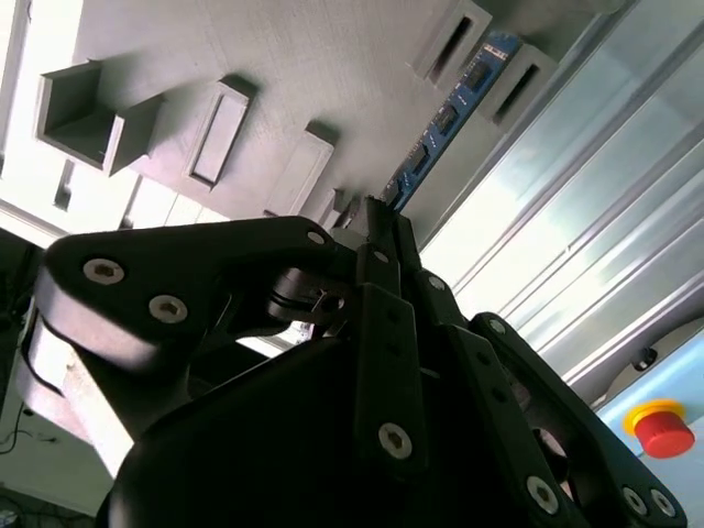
> what is distance between the spot at (79, 108) and the spot at (618, 241)
[A] 34.9 inches [B] 12.0 inches [C] 20.5 inches
B
> Need to know if the spot at (530, 191) is further from the camera than the spot at (103, 388).
[A] No [B] Yes
B
> I'd like the distance from the camera to the spot at (442, 201).
[A] 9.7 inches [B] 5.0 inches [C] 18.5 inches [D] 35.5 inches
A
> Tell me: the spot at (618, 241) or the spot at (79, 108), which is nearer the camera?
[A] the spot at (79, 108) [B] the spot at (618, 241)
A
> Report the depth value at the spot at (305, 41).
[A] 17.4 inches [B] 8.1 inches
B
> Quick check: how far is the spot at (503, 25) from the spot at (530, 191)?
[A] 3.5 inches [B] 7.1 inches
A
> The spot at (503, 25) — depth?
[A] 7.7 inches [B] 2.2 inches [C] 4.2 inches
A
